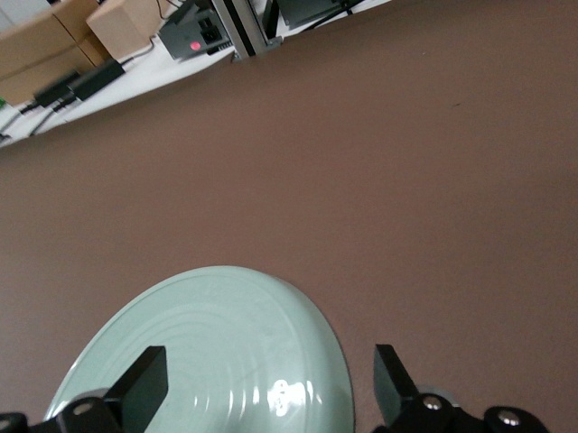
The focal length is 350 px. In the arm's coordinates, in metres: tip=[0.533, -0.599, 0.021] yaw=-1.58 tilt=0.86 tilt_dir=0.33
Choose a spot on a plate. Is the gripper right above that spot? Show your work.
Plate: pixel (256, 361)
Going straight down, the gripper lands at: (278, 359)
Error right in the image ≈ -0.012 m
Error up in the image ≈ 0.000 m
Image right, in the arm's axes = (cos(yaw), sin(yaw)) = (cos(-1.58), sin(-1.58)) = (-0.009, -1.000)
Image up, in the arm's axes = (-sin(yaw), cos(yaw)) = (1.000, -0.009)
Move = error right × image right + error up × image up = -0.012 × (-0.009, -1.000) + 0.000 × (1.000, -0.009) = (0.000, 0.012) m
Goal = tip + move = (0.533, -0.599) + (0.000, 0.012) = (0.533, -0.587) m
Length of the move = √(0.000² + 0.012²) = 0.012 m
Lined up (within 0.02 m)? 0.012 < 0.02, so yes
